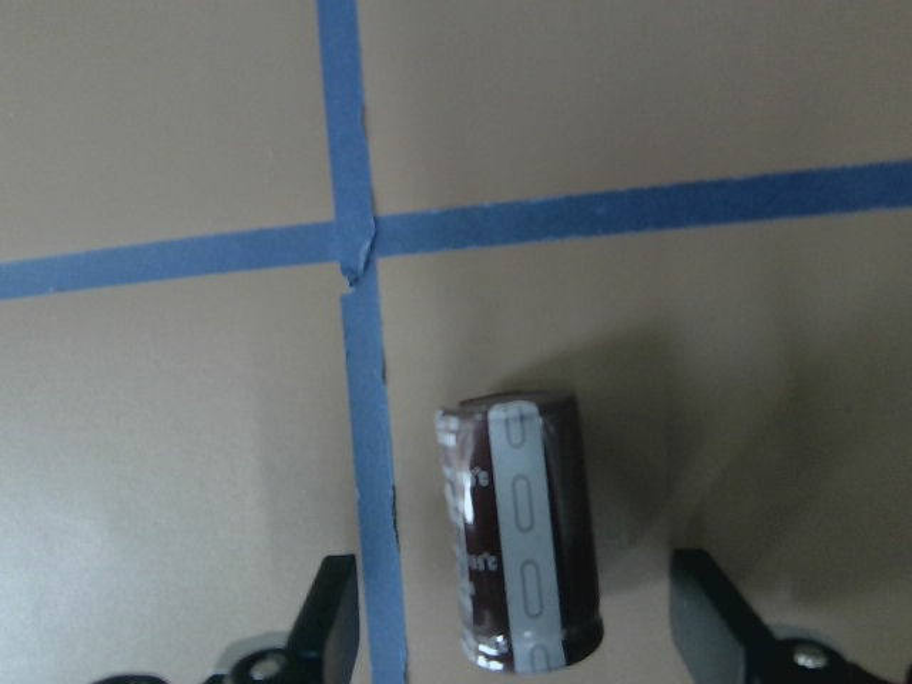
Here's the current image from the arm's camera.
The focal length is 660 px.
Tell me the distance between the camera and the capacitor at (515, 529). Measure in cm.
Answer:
12.5
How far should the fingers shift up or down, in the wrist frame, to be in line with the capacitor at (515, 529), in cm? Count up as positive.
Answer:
+2.6
